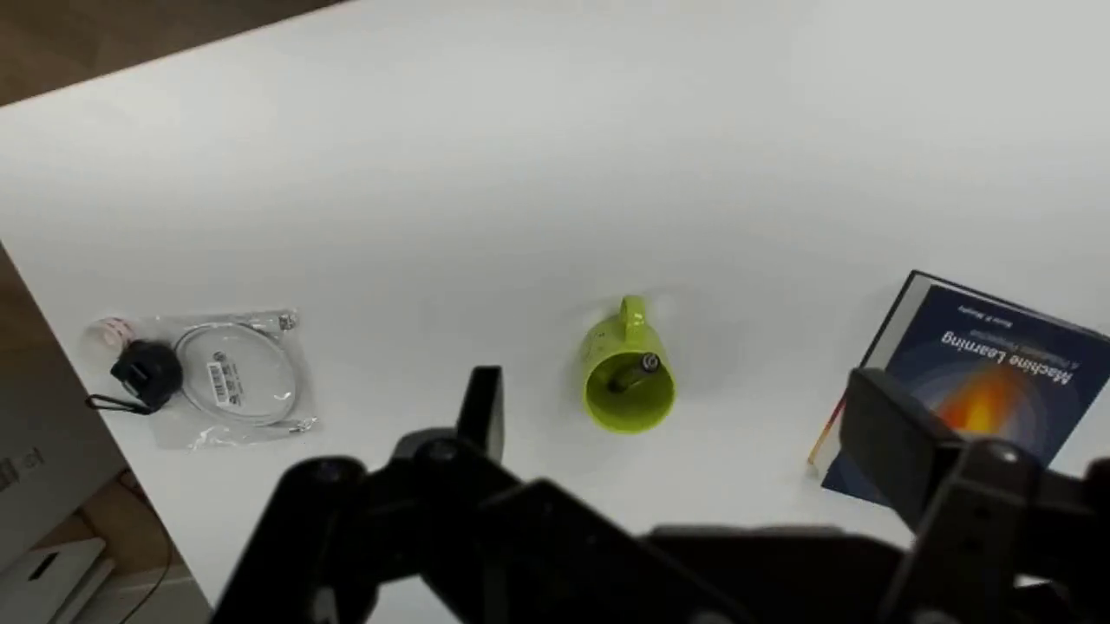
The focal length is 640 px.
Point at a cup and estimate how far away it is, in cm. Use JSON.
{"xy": [637, 408], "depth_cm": 62.4}
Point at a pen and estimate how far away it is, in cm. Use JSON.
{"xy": [649, 363], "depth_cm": 54.8}
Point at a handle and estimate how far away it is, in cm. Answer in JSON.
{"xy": [635, 316], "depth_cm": 58.2}
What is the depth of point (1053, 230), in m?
0.611
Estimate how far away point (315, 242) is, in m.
0.634
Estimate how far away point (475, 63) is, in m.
0.573
